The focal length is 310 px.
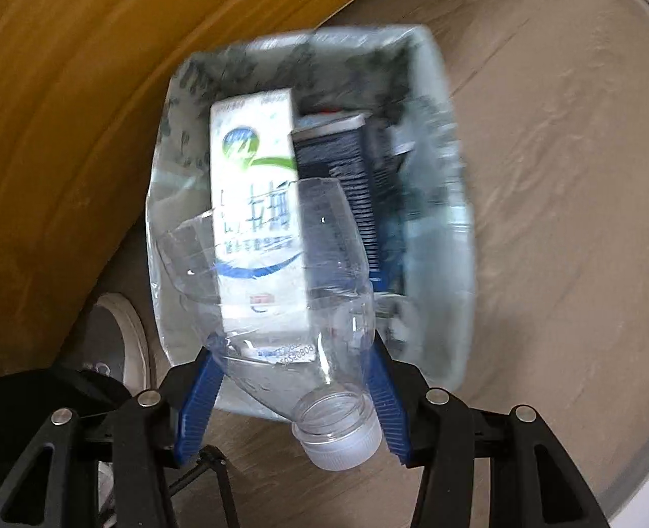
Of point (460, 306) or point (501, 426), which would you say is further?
point (460, 306)

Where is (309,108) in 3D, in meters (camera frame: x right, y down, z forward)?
(-0.012, -0.152, 0.277)

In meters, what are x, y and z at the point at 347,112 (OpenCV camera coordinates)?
(0.025, -0.147, 0.279)

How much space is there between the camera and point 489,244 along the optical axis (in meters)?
0.34

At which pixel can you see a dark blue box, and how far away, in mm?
(337,165), 212 mm

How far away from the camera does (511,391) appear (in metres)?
0.33

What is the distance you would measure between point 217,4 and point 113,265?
0.41 meters

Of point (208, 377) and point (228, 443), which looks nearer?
point (208, 377)

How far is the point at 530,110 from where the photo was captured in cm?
32.9

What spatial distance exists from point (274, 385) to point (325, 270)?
5.7 centimetres

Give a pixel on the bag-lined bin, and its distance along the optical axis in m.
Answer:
(457, 185), 0.165 m

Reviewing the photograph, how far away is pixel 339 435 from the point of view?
11.1cm

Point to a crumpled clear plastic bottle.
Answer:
(332, 277)

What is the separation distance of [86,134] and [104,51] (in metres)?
0.08

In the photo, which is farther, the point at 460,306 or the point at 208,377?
the point at 460,306

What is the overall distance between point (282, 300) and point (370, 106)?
214 millimetres

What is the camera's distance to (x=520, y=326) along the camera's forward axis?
0.33 metres

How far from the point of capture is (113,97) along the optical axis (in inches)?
7.45

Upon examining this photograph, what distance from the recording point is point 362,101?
253 millimetres

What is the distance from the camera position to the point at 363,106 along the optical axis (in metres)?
0.26
